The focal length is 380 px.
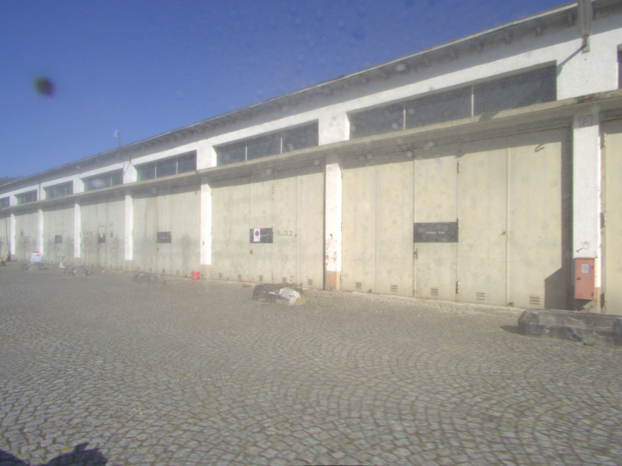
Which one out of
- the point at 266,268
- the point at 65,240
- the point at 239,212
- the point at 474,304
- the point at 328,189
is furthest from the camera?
the point at 65,240

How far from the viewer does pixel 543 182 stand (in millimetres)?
7487

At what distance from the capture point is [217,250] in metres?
14.3

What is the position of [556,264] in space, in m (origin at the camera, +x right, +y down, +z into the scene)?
(4.87, 0.60, 7.30)

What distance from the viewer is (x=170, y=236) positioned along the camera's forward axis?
16.4 metres

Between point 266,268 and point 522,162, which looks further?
point 266,268

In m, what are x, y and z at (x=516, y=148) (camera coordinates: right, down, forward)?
(4.33, -1.71, 7.82)

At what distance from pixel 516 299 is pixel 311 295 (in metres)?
4.90

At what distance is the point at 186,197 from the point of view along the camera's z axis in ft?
51.4

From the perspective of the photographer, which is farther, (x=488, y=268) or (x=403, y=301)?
(x=403, y=301)

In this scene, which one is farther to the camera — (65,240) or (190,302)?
(65,240)

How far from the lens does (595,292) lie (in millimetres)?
6541

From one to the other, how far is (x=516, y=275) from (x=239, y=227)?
29.3 ft

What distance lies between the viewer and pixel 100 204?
20.8m

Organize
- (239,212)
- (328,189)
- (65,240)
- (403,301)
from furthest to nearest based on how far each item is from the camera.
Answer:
1. (65,240)
2. (239,212)
3. (328,189)
4. (403,301)

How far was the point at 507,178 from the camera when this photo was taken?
790 centimetres

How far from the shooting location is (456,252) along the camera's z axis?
28.1 feet

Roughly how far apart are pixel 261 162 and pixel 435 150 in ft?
18.8

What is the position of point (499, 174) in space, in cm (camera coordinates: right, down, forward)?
(406, -121, 802)

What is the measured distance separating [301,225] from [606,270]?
7.62 metres

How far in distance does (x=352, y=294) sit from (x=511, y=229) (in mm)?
4231

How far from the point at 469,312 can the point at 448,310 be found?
0.43 meters

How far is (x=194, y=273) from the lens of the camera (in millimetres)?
14354
